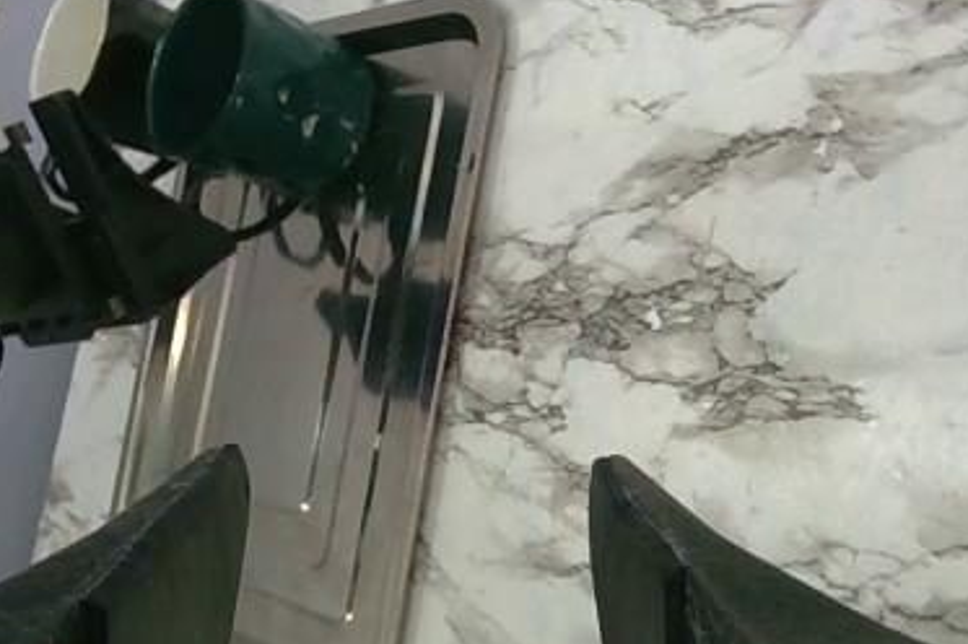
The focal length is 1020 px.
Cropping away the half of the image with the dark green glazed mug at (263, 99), which half would be kept, left or right?
A) left
B) right
B) right
Stitching this image onto the left end of a panorama, would the dark green glazed mug sit nearer the stitch line than the far edge?
A) yes
B) no
B) no
